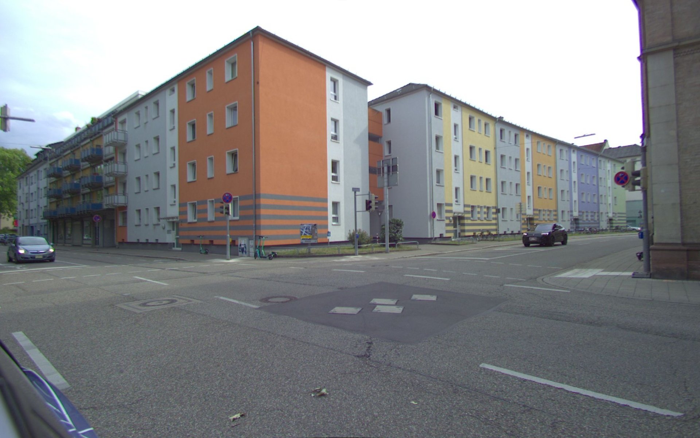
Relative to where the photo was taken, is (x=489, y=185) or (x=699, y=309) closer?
(x=699, y=309)

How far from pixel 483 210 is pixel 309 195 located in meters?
20.2

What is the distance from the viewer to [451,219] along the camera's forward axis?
31.1 meters

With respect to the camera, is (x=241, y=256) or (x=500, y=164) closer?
(x=241, y=256)

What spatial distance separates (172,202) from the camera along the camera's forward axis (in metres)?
27.5

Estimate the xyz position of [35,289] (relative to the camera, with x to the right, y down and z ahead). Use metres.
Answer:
(-9.36, 2.12, 11.03)

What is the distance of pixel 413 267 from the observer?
1487 cm

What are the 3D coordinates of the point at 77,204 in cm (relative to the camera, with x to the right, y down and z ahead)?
(-3240, -159, 4416)

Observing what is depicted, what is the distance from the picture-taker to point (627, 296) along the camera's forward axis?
8112mm

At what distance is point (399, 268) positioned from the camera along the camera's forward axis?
563 inches

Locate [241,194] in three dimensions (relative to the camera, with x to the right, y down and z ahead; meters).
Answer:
(-5.95, -1.33, 21.08)

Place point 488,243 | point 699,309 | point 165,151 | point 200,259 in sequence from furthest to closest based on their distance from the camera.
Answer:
point 488,243
point 165,151
point 200,259
point 699,309

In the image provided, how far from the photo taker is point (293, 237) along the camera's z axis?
21.7 m

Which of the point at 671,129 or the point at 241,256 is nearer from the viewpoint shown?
the point at 671,129

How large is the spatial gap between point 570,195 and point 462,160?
27976 millimetres

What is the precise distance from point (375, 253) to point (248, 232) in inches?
290

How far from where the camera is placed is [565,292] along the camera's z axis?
874 cm

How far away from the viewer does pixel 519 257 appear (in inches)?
741

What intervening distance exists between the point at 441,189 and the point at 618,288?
2171 cm

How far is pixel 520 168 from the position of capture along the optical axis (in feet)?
136

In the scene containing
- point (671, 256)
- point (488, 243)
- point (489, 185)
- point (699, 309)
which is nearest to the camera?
point (699, 309)

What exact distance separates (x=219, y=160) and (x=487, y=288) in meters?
18.4

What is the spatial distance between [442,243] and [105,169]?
3449 centimetres
